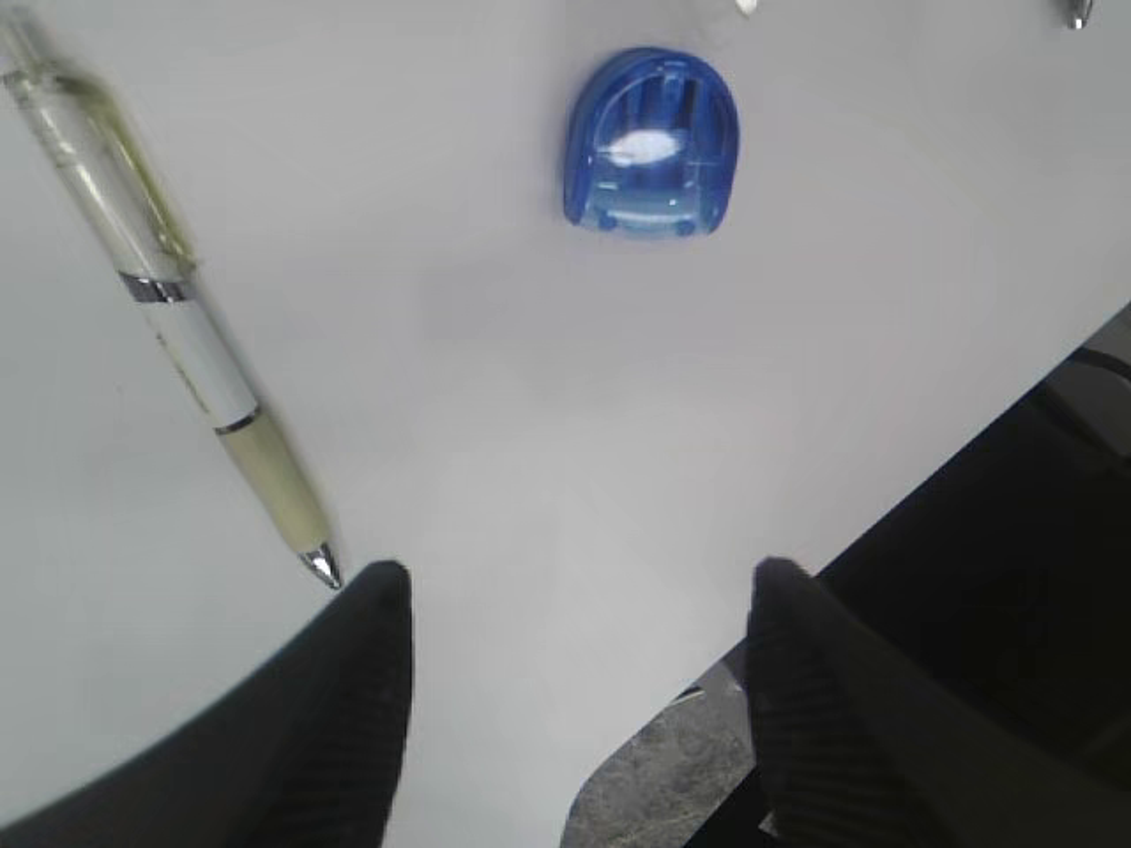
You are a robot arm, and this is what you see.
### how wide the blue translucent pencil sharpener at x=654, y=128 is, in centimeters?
3.6 cm

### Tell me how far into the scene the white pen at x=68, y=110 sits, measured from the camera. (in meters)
0.174 m

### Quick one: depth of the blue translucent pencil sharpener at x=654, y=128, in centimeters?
18.4 cm

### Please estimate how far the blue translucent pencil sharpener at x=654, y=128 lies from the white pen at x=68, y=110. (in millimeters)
118 mm

